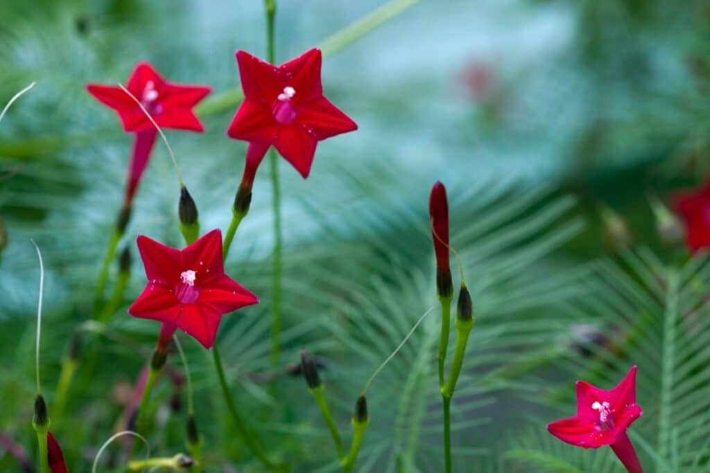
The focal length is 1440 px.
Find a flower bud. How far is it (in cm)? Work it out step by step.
Location: (440, 237)
Edge pixels: (437, 181), (444, 296)
Size in pixels = √((444 - 437)² + (296 - 181)²) = 115 px
True size ≈ 2.1 cm
Distance from the camera = focal length · true size / size in pixels = 1440 · 2.1 / 115 = 26.3 cm
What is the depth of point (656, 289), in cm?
37.4
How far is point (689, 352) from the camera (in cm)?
34.5
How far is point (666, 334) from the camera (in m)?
0.35
